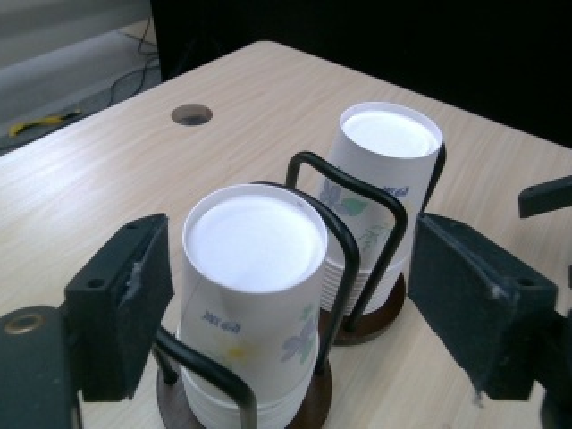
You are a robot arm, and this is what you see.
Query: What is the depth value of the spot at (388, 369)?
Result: approx. 26.2 cm
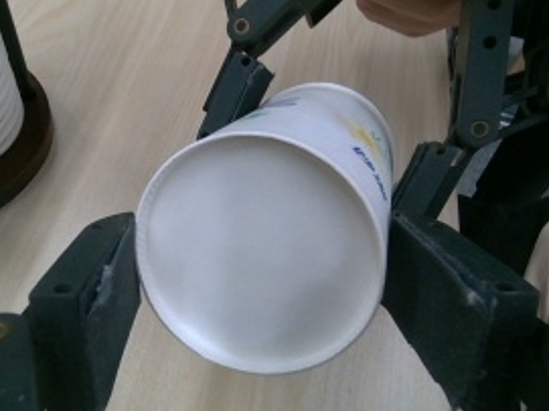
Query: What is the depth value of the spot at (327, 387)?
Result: approx. 17.6 cm
